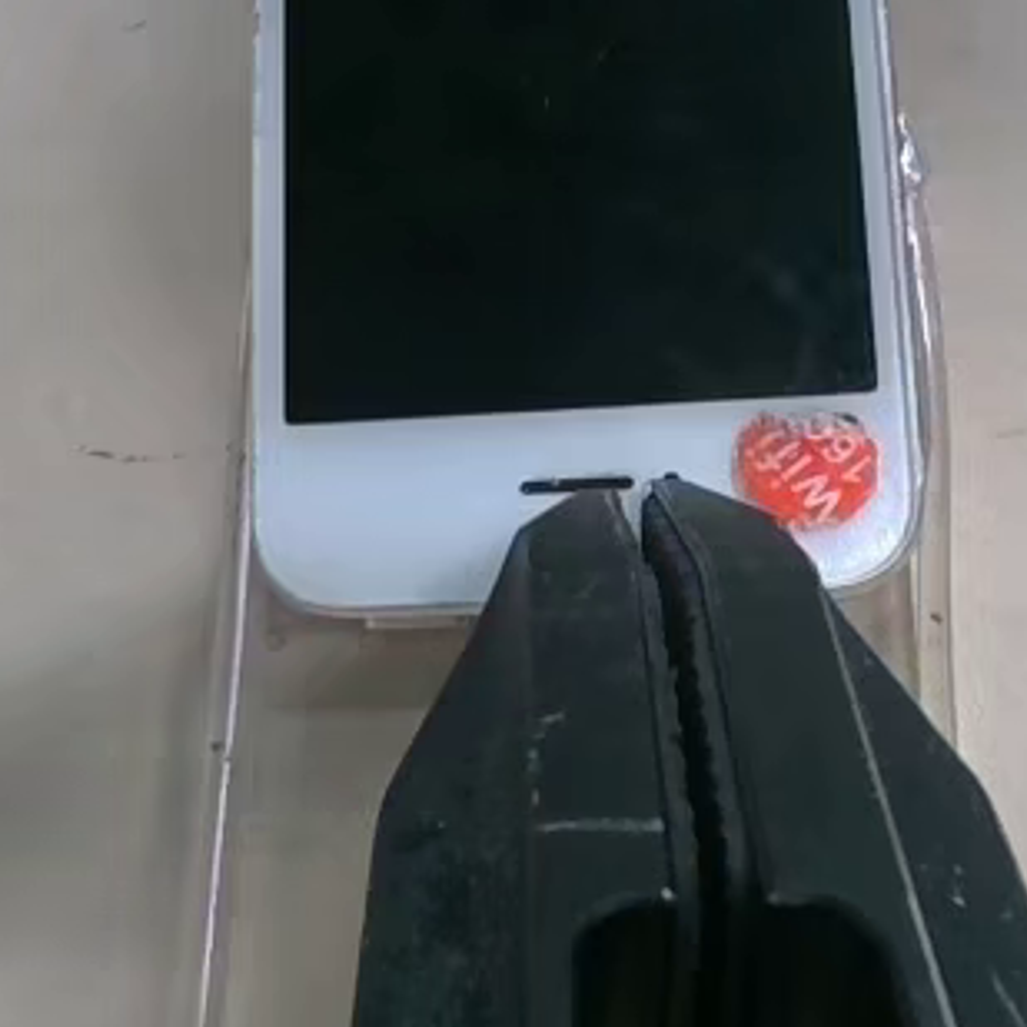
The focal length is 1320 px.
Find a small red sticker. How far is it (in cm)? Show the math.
Position in the image: (802, 466)
Edges: (736, 471), (875, 471)
Size in the image = 875 - 736 = 139 px
True size ≈ 1.1 cm
Distance = focal length · true size / size in the image = 1320 · 1.1 / 139 = 10.4 cm
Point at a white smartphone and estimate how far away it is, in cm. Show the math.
Position in the image: (579, 167)
Edges: (257, 154), (895, 154)
Size in the image = 895 - 257 = 638 px
True size ≈ 5.4 cm
Distance = focal length · true size / size in the image = 1320 · 5.4 / 638 = 11.2 cm
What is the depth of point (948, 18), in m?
0.119
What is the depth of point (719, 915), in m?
0.062
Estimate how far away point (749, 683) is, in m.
0.069
